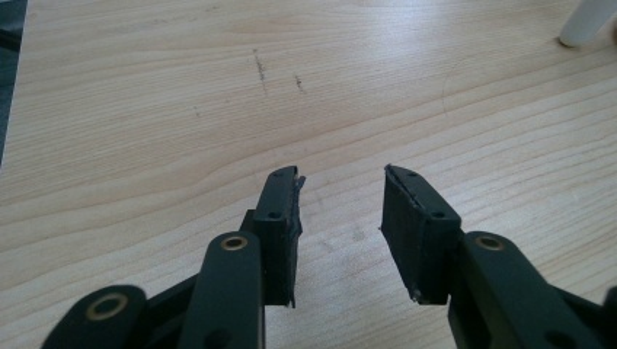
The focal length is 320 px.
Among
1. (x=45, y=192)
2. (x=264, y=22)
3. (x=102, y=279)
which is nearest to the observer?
(x=102, y=279)

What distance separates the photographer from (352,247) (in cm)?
14.3

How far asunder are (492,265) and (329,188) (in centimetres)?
10.0

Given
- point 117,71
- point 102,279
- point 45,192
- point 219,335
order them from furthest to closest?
1. point 117,71
2. point 45,192
3. point 102,279
4. point 219,335

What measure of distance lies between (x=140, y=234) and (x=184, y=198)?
25mm

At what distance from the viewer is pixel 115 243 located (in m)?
0.144

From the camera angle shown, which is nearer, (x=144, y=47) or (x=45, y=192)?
(x=45, y=192)

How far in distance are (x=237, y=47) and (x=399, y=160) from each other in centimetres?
12.9

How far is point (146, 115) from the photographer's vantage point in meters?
0.181

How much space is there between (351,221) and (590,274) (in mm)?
106

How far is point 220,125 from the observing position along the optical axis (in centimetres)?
17.7

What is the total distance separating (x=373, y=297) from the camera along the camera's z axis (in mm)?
132

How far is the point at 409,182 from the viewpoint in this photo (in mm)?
90

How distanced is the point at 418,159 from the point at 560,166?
2.94 inches

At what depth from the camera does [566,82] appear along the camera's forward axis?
19.4cm

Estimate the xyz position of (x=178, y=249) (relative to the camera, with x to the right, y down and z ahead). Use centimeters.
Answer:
(-5.9, 3.4, 14.3)

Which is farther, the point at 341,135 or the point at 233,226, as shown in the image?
the point at 341,135

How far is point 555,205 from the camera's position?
15.3cm

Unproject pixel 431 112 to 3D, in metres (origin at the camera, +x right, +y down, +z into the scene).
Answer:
(0.072, -0.035, 0.182)

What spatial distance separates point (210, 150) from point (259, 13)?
11.8 cm

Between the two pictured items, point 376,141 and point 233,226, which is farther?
point 376,141

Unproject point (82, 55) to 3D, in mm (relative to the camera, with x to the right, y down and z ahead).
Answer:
(-148, -78, 205)

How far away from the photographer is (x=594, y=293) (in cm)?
13.3
